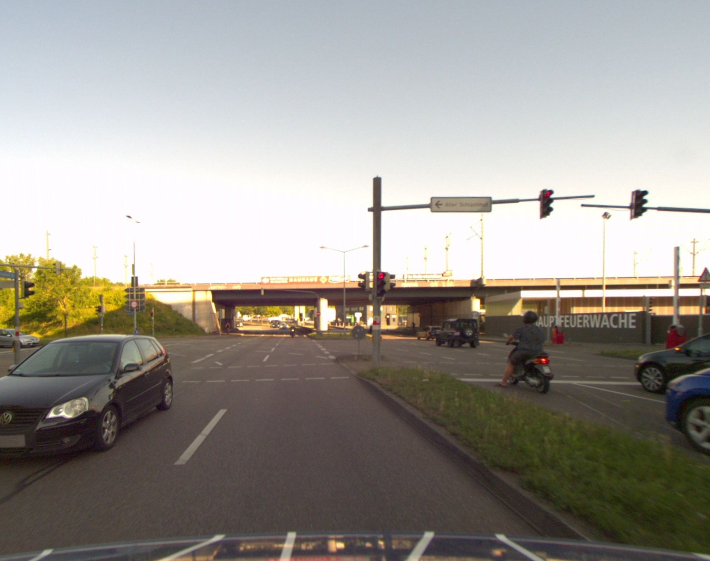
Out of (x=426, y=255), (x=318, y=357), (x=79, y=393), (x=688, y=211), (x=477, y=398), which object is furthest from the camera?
(x=426, y=255)

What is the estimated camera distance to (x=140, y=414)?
553cm

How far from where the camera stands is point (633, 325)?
105ft

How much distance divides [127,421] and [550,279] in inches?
2259

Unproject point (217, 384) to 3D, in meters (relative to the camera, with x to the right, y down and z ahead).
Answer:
(-3.84, 2.89, 10.62)

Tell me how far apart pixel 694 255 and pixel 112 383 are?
9251 cm

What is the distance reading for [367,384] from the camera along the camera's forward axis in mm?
9700

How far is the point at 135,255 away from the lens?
102ft

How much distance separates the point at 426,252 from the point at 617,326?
43738 millimetres

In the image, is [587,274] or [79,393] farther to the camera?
[587,274]

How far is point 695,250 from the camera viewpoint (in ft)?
253

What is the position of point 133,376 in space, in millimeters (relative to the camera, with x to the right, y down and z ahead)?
(-3147, 1331, 5228)

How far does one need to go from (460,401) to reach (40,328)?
53.6 meters

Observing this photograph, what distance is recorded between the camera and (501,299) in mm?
50058

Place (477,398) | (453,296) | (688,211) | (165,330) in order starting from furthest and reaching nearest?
(453,296)
(165,330)
(688,211)
(477,398)

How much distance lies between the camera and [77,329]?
43.5 metres

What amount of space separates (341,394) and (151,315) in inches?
1822

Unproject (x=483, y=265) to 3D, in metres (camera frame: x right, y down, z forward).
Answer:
(15.65, -1.55, 55.23)

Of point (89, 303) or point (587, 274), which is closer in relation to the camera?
point (89, 303)

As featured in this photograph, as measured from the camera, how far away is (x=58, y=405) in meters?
4.13

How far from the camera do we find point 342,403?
8.25m

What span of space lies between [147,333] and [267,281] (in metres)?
17.2
